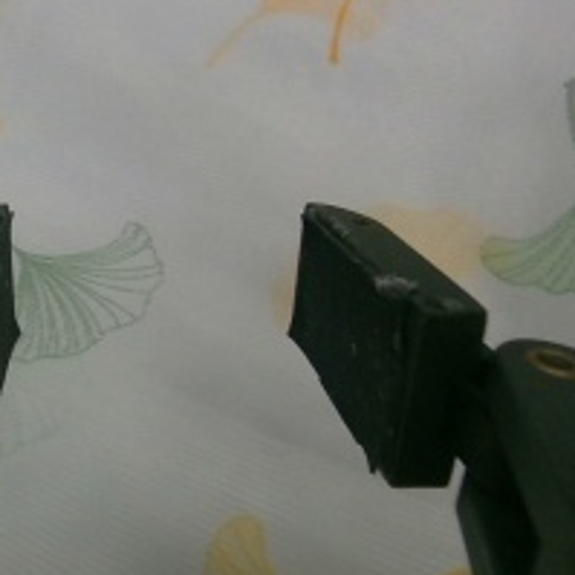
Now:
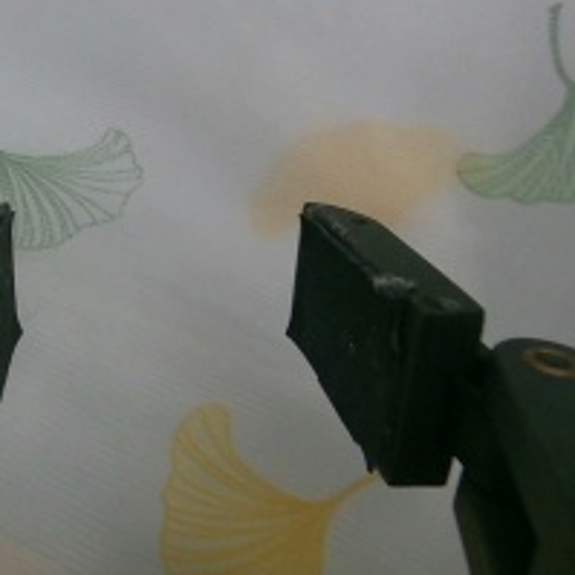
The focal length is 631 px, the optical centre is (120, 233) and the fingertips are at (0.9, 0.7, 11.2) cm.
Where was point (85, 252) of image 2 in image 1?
[109, 358]
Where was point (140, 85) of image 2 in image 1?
[157, 176]
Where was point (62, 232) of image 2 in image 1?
[86, 337]
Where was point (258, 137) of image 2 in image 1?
[277, 226]
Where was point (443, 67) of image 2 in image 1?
[461, 148]
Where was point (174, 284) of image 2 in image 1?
[199, 387]
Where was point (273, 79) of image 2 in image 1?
[289, 164]
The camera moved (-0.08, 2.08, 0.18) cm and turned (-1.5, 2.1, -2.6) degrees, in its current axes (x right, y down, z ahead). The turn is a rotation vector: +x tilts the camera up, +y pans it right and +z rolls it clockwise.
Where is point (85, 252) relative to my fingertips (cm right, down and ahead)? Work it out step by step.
Match in image 1: (109, 358)
Lens distortion: small
With the camera's turn undone = (109, 358) rotated by (1.5, -2.1, 2.6) degrees = (81, 340)
Parallax in y = 340 - 252 = 88 px
Pixels from centre = 340 - 233 = 107 px
Depth = (focal length · move down - pixels from centre · move ahead) / parallax = (631 · 2.08 - 107 · 0.18) / 88 = (1312.48 - 19.26) / 88 = 1293.22 / 88 = 14.7 cm
Right of the camera = (x - centre x) · depth / focal length = (85 - 120) · 14.7 / 631 = -0.8 cm
Down from the camera = (y - centre y) · depth / focal length = (252 - 233) · 14.7 / 631 = 0.4 cm
From the fingertips = (right, down, depth) - fingertips = (-0.8, 0.4, 14.7) - (0.9, 0.7, 11.2) = (-1.7, -0.3, 3.5) cm
Between the fingers? no
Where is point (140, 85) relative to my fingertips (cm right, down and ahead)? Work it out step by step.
Match in image 1: (157, 176)
Lens distortion: small
With the camera's turn undone = (157, 176) rotated by (1.5, -2.1, 2.6) degrees = (137, 161)
Parallax in y = 161 - 85 = 76 px
Pixels from centre = 161 - 233 = -72 px
Depth = (focal length · move down - pixels from centre · move ahead) / parallax = (631 · 2.08 - (-72) · 0.18) / 76 = (1312.48 - (-12.96)) / 76 = 1325.44 / 76 = 17.4 cm
Right of the camera = (x - centre x) · depth / focal length = (140 - 120) · 17.4 / 631 = 0.6 cm
Down from the camera = (y - centre y) · depth / focal length = (85 - 233) · 17.4 / 631 = -4.1 cm
From the fingertips = (right, down, depth) - fingertips = (0.6, -4.1, 17.4) - (0.9, 0.7, 11.2) = (-0.3, -4.8, 6.2) cm
Between the fingers? no
